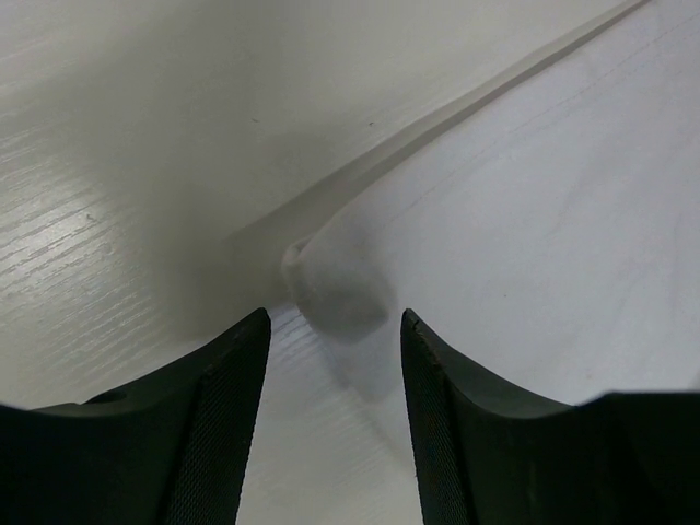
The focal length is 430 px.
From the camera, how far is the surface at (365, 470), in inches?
Somewhere near 7.6 inches.
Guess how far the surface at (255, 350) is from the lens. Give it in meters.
Roughly 0.123 meters.
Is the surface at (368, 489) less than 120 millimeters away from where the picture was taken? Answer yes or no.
No.
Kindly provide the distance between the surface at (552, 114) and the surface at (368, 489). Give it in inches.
Somewhere around 7.0 inches.
